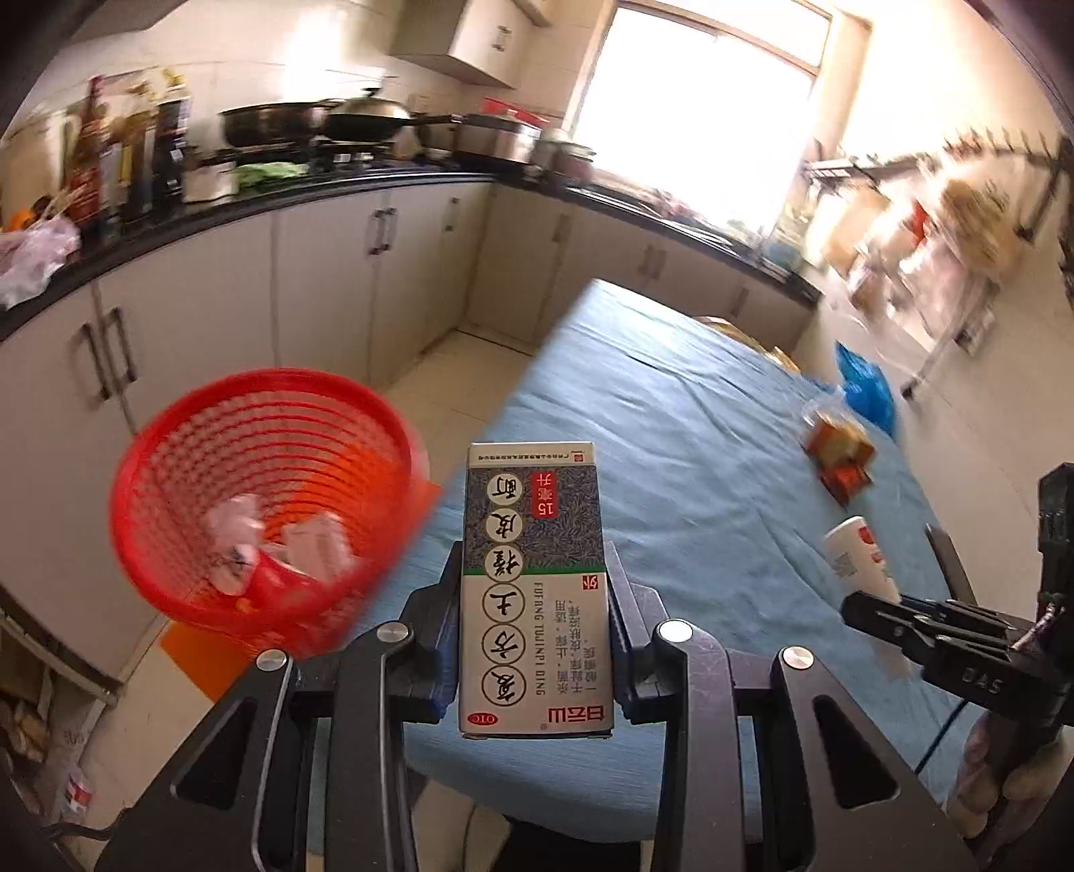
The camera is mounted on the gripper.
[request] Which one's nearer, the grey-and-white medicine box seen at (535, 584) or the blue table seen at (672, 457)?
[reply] the grey-and-white medicine box
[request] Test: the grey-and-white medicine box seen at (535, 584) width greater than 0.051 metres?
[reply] no
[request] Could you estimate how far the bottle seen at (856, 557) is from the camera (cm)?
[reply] 15.9 centimetres
